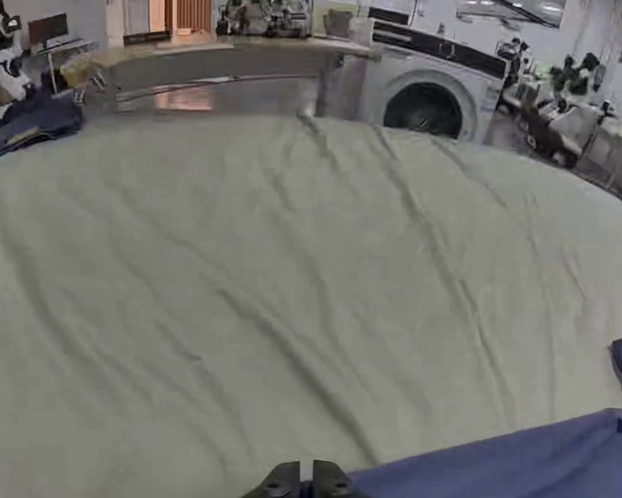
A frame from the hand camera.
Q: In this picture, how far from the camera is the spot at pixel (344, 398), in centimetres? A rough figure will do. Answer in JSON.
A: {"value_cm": 23}
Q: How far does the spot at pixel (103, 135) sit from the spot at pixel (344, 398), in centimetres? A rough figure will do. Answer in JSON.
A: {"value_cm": 68}
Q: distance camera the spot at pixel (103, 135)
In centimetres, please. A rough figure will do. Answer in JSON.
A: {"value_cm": 59}
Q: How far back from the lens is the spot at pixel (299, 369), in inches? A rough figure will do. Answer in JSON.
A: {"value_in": 10}
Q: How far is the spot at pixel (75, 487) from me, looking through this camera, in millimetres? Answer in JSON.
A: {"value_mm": 140}
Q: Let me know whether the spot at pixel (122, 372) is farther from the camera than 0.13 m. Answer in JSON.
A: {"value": true}
